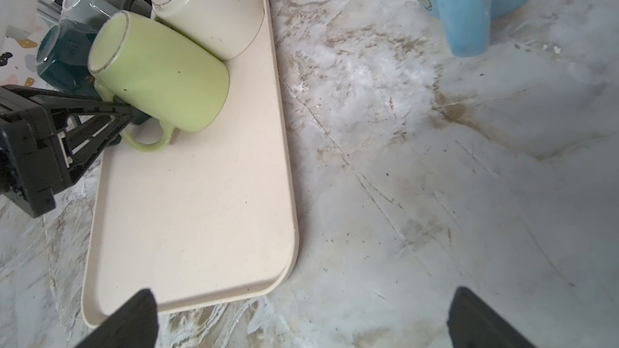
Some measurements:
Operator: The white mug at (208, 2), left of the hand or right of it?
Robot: Confirmed: left.
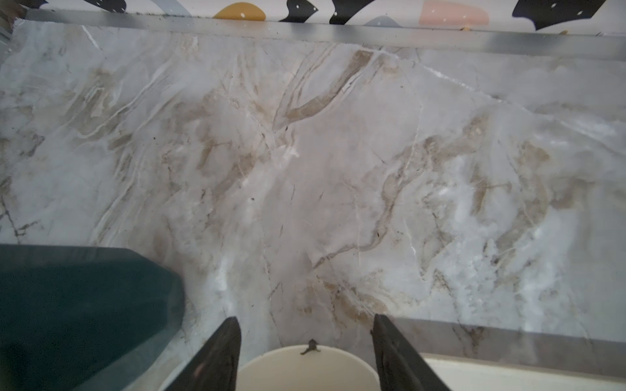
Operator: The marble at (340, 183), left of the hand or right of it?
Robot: Confirmed: right.
